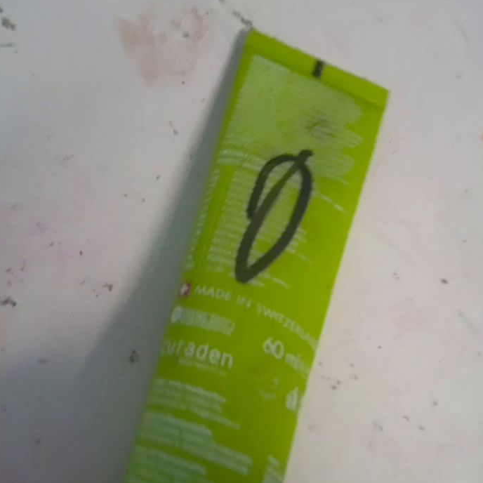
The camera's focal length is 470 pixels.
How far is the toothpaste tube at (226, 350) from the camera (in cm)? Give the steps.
Real span ≈ 3.4 cm
Edges: (166, 334), (309, 374)
Span in pixels = √((309 - 166)² + (374 - 334)²) = 148 px
Distance from the camera = focal length × real span / span in pixels = 470 × 3.4 / 148 = 10.8 cm
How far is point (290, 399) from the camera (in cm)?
10.6
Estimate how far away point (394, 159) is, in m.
0.142
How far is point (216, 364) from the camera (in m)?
0.104
